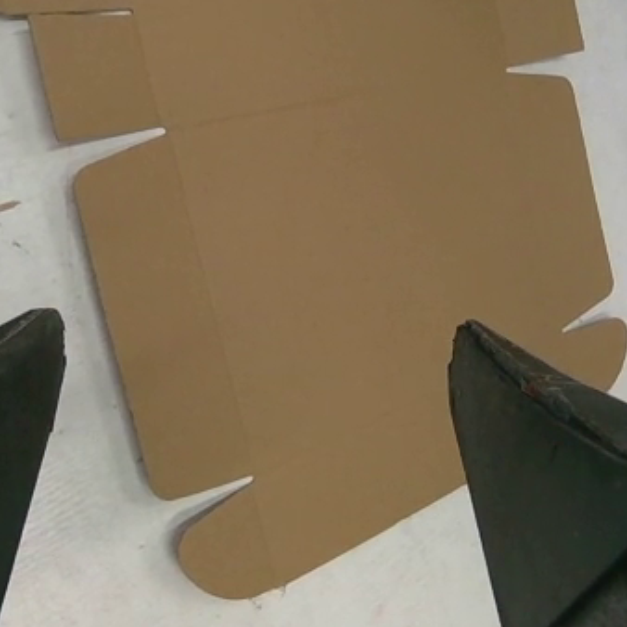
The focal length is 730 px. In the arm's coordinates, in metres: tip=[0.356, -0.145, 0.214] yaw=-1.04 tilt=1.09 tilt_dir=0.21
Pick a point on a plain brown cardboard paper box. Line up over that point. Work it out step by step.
Plain brown cardboard paper box: pixel (353, 190)
Going straight down, the gripper lands at: (37, 330)
Offset right in the picture ≈ 0.171 m
Offset up in the picture ≈ 0.082 m
Picture right, in the arm's axes = (cos(yaw), sin(yaw)) = (cos(-1.04), sin(-1.04)) = (0.506, -0.862)
Picture up, in the arm's axes = (-sin(yaw), cos(yaw)) = (0.862, 0.506)
Move = offset right × picture right + offset up × picture up = 0.171 × (0.506, -0.862) + 0.082 × (0.862, 0.506) = (0.157, -0.106) m
Goal = tip + move = (0.356, -0.145) + (0.157, -0.106) = (0.513, -0.251) m
Length of the move = √(0.157² + (-0.106)²) = 0.189 m
Lined up already (within 0.02 m)? 0.189 ≥ 0.02, so no
